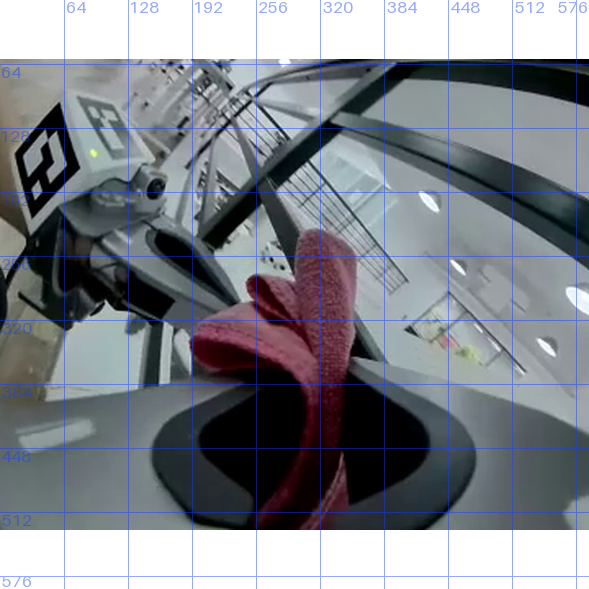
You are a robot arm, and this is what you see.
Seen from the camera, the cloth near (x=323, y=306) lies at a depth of 4 inches.
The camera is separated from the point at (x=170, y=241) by 8 inches.
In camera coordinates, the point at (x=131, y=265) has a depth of 6 inches.
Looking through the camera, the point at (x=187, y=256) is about 8 inches away.
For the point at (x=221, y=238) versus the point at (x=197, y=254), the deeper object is the point at (x=221, y=238).
